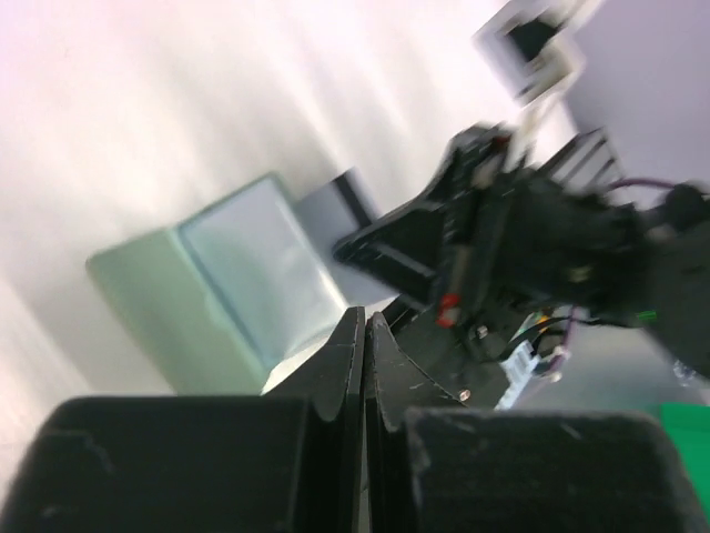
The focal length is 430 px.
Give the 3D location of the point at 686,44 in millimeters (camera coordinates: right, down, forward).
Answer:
(371, -254, 490)

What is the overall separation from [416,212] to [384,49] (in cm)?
20.6

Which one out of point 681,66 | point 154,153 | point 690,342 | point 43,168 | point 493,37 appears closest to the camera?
point 690,342

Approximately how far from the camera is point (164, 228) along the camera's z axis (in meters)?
0.245

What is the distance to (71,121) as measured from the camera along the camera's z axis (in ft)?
0.745

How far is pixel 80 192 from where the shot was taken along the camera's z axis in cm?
22.4

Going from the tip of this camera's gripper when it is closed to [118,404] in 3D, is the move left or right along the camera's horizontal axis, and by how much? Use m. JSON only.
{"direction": "left", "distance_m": 0.020}

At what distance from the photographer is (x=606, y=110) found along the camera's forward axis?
57.8cm

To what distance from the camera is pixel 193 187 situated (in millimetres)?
259

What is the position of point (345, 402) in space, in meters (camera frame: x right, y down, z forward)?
(-0.003, 0.023, 0.074)

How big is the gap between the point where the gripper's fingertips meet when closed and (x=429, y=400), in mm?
72

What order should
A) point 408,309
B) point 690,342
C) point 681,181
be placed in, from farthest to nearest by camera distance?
point 681,181, point 408,309, point 690,342

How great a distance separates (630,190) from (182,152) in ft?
1.987

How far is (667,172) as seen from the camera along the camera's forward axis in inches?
22.50

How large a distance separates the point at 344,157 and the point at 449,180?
0.126 metres

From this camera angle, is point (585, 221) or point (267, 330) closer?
point (585, 221)

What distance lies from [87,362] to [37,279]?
47 mm

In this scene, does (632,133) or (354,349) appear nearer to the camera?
(354,349)

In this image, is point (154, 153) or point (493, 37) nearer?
point (493, 37)

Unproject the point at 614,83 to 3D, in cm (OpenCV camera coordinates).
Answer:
(32.8, -23.8, 55.5)

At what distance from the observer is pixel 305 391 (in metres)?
0.081

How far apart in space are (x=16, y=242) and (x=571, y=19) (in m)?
0.267

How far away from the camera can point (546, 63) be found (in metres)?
0.186

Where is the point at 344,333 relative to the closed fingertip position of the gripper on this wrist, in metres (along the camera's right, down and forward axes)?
(-0.005, -0.001, -0.030)

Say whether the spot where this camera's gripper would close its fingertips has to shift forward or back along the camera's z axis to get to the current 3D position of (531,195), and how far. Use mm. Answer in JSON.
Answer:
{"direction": "forward", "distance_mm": 65}

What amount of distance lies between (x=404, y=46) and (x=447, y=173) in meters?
0.226

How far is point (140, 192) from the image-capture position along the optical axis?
0.241 metres
